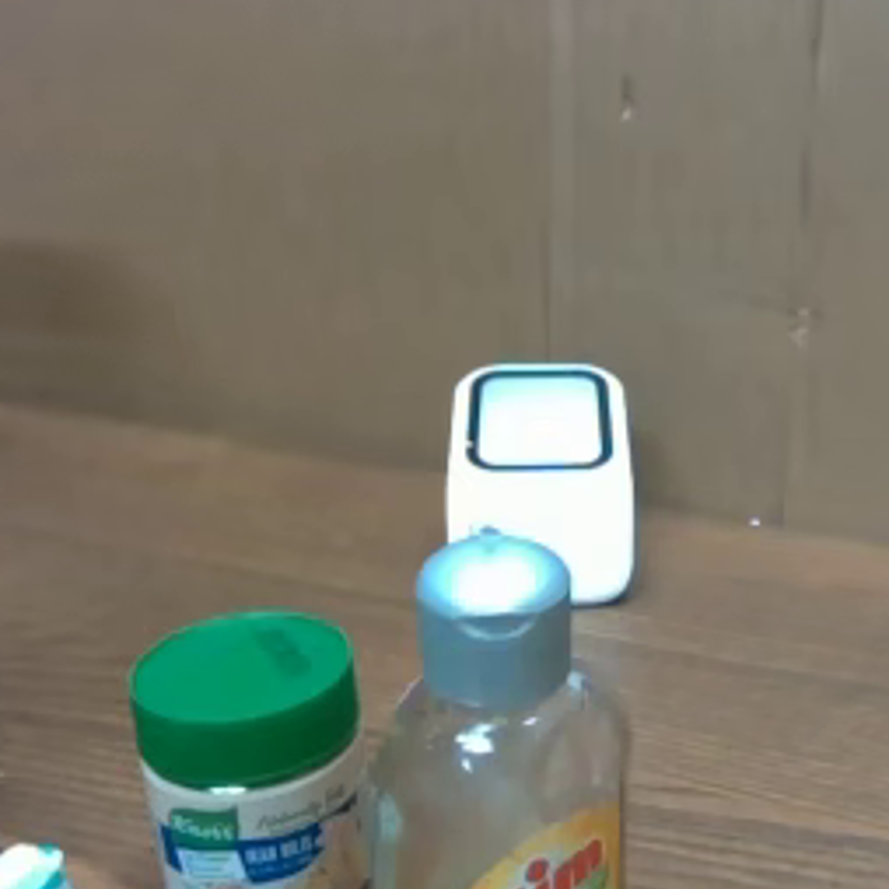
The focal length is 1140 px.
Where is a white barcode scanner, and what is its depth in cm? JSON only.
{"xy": [537, 432], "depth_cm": 57.3}
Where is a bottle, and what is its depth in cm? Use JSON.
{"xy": [498, 771], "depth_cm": 22.8}
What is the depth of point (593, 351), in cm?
66.5
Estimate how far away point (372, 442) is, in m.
0.758
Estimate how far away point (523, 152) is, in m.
0.637
